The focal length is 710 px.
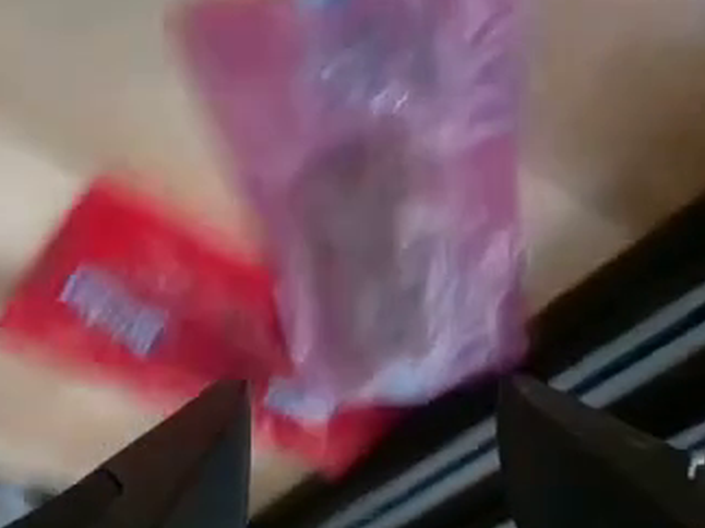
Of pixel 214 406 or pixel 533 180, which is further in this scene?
pixel 533 180

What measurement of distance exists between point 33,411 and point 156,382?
2.36 inches

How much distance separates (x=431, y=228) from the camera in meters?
0.16

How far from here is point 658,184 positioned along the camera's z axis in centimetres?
16.4

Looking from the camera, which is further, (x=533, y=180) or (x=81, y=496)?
(x=533, y=180)

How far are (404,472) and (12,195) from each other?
13.8cm

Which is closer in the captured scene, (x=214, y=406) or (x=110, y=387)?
(x=214, y=406)

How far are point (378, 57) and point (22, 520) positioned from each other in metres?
0.10

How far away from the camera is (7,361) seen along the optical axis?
193 millimetres

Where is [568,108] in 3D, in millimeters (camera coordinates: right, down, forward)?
(44, -32, 147)

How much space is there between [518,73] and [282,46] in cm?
4.6

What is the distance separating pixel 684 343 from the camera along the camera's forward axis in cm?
17.8

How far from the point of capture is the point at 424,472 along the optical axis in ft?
0.71

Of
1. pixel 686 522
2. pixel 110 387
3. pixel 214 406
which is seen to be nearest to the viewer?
pixel 686 522

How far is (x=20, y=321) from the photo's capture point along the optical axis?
17.3 cm

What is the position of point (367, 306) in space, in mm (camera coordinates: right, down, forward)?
(3, 10, 165)

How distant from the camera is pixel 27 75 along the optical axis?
13.1 centimetres

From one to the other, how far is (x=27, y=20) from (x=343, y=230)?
0.07 m

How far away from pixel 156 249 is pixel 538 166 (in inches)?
3.43

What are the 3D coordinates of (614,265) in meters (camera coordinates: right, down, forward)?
(0.066, 0.000, 0.182)

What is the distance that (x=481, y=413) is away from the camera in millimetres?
204

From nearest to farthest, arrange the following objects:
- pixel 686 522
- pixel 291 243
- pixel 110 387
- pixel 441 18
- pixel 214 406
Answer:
1. pixel 686 522
2. pixel 214 406
3. pixel 441 18
4. pixel 291 243
5. pixel 110 387

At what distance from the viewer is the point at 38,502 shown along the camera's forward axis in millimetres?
230
